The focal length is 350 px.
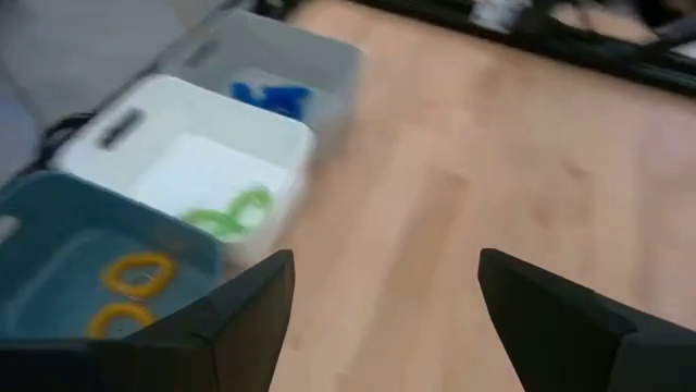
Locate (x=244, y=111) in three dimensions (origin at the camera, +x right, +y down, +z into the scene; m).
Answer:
(-0.107, -0.088, 0.352)

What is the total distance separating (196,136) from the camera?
41.8 cm

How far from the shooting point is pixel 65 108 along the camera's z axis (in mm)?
1568

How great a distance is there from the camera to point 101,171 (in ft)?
1.092

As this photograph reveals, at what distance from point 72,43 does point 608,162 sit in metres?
2.380

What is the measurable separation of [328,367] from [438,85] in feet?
1.276

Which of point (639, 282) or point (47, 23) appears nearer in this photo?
point (639, 282)

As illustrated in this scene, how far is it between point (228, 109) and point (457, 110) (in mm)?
290

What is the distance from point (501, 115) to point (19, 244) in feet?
1.757

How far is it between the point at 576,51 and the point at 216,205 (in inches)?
21.81

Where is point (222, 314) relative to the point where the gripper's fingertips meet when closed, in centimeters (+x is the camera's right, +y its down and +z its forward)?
(-3.4, 0.3, -4.3)

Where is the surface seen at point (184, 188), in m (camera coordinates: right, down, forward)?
(-0.180, -0.012, 0.381)

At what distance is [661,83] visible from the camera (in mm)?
508

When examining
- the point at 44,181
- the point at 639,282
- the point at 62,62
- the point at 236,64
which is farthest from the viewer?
the point at 62,62

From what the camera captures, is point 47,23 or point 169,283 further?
point 47,23

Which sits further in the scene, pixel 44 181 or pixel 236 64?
pixel 236 64

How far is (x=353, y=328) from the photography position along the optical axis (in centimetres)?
31.5

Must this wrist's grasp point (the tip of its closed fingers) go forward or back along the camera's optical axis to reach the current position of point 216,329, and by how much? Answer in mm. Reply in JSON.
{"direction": "back", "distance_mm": 48}

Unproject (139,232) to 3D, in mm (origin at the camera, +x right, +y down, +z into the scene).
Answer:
(-200, 31, 332)

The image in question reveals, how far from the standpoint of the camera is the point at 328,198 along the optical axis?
38.7 cm

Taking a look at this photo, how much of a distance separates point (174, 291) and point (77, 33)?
7.331 feet

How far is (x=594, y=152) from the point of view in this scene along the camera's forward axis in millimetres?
439

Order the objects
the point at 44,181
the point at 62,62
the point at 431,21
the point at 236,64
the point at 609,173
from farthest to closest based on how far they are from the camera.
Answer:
the point at 62,62
the point at 431,21
the point at 236,64
the point at 609,173
the point at 44,181

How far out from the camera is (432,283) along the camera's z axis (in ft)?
1.114

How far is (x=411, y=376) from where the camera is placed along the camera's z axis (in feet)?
0.968

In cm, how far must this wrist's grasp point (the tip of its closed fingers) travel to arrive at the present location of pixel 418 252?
25.6

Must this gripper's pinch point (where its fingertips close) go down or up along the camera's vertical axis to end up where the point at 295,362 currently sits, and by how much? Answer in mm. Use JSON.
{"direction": "down", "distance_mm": 118}
